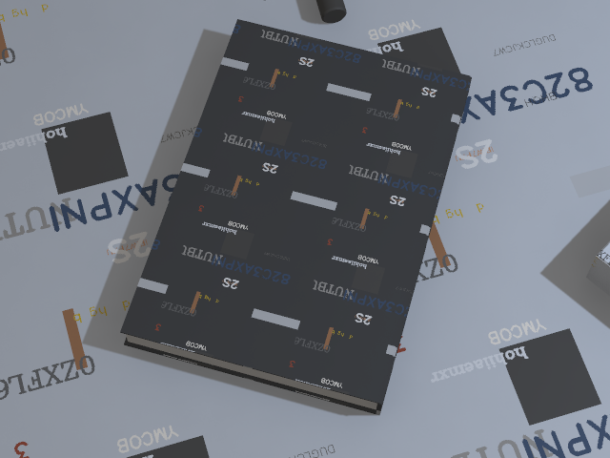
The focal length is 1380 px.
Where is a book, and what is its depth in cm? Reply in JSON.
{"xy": [300, 217], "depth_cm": 70.7}
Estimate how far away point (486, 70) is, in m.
0.769
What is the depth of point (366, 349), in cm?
67.4
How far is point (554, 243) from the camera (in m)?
0.720
